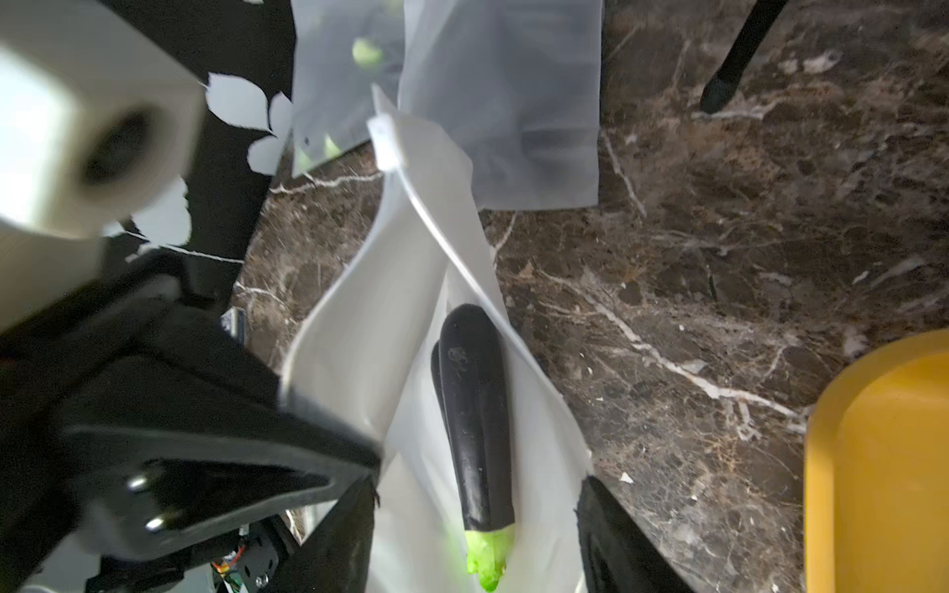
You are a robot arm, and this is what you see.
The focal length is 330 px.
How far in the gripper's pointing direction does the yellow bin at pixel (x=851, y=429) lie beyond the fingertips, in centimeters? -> approximately 3.8 cm
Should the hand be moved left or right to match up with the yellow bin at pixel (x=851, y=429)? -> right
